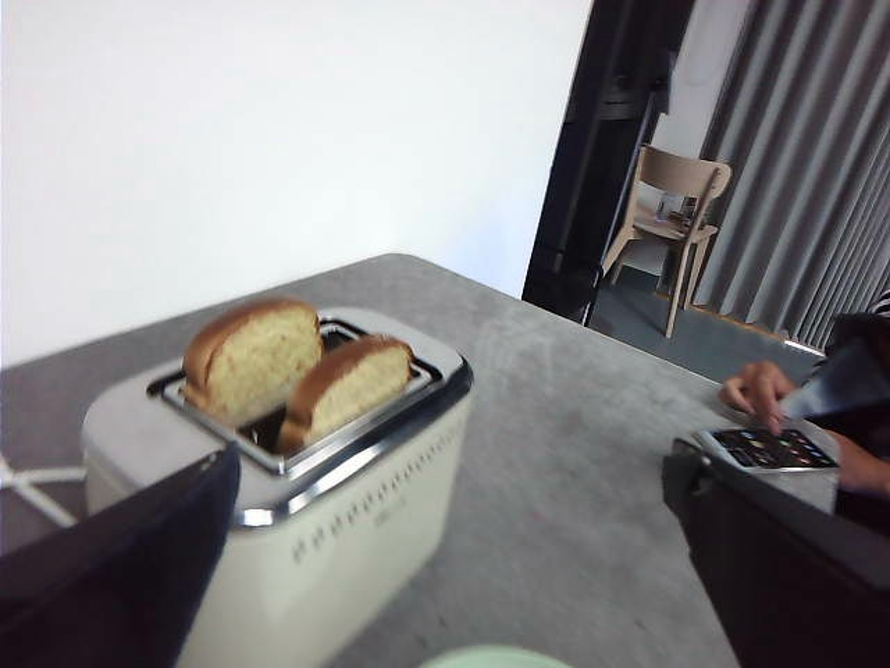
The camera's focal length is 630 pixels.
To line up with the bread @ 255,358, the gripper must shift left.
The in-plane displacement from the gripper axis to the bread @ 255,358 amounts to 13.1cm to the left and 8.7cm down.
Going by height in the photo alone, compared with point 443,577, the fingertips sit higher.
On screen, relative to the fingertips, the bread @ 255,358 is higher.
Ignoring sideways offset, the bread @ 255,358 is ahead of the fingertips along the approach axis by 27.5cm.
